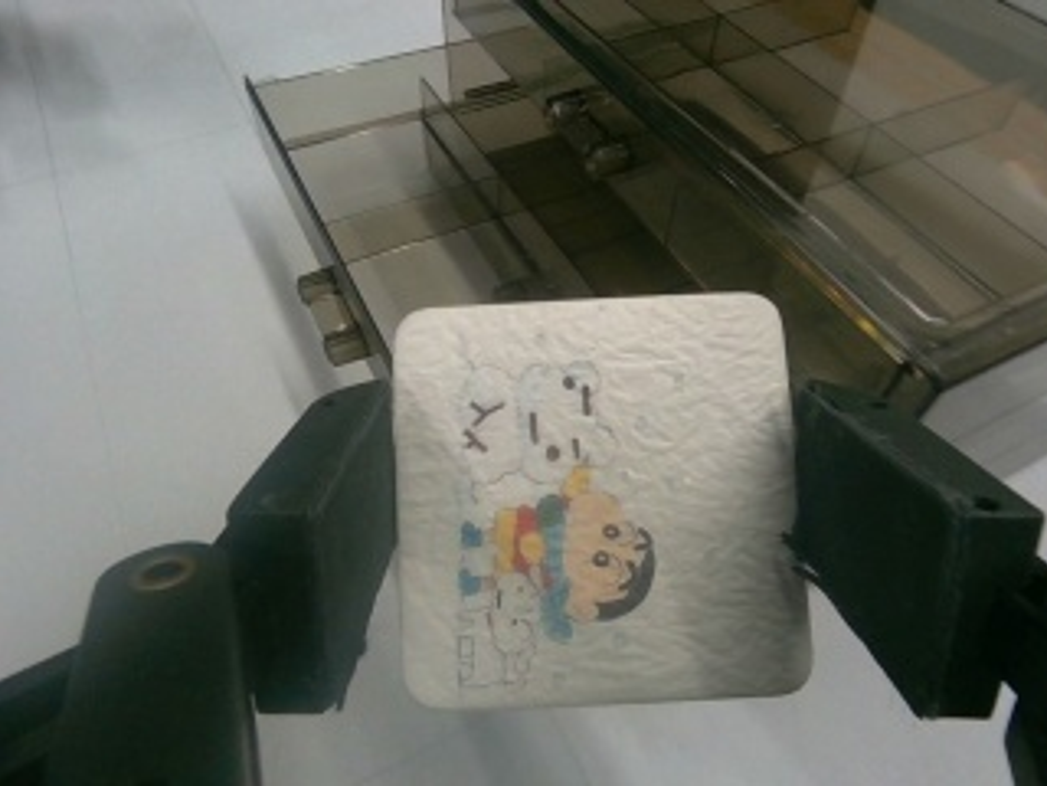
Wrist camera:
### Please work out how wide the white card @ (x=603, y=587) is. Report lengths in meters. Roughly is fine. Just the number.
0.05

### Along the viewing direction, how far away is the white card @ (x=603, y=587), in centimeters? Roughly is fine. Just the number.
9

